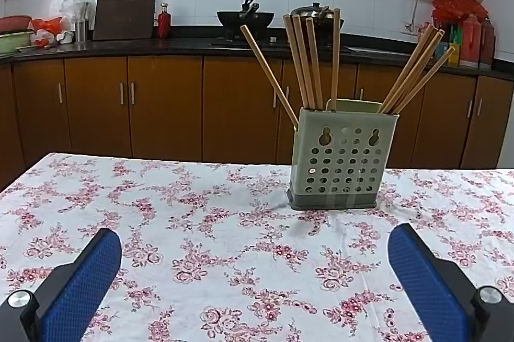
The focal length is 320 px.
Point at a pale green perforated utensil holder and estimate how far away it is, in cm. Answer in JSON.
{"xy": [341, 149], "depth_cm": 40.6}
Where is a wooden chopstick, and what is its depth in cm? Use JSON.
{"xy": [309, 22], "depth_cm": 30.8}
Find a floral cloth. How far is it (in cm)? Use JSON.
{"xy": [254, 333], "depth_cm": 23.4}
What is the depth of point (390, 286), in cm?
28.6
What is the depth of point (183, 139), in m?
1.596
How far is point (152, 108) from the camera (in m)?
1.535
